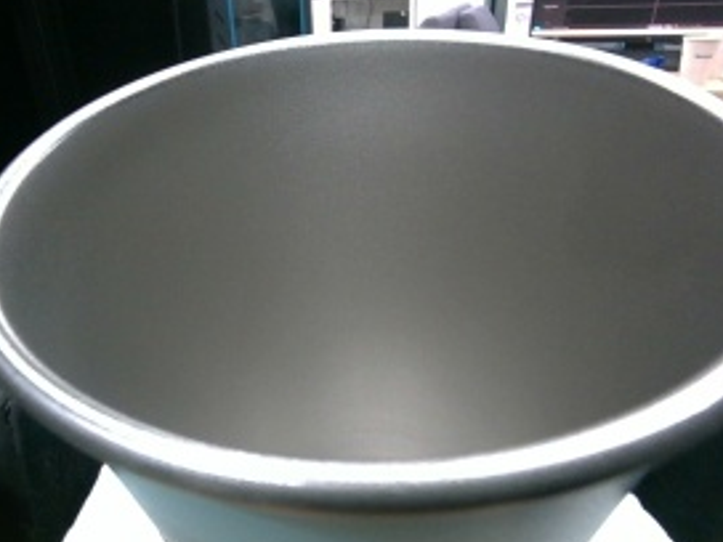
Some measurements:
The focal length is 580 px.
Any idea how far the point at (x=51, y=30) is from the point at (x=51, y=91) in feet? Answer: 0.4 feet
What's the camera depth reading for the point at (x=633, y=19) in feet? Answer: 5.5 feet
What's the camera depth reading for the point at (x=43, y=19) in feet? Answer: 4.1 feet
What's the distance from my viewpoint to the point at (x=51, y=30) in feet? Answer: 4.2 feet
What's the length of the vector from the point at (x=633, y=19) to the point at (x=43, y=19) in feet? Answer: 5.0 feet
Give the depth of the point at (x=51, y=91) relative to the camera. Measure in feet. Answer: 4.2 feet
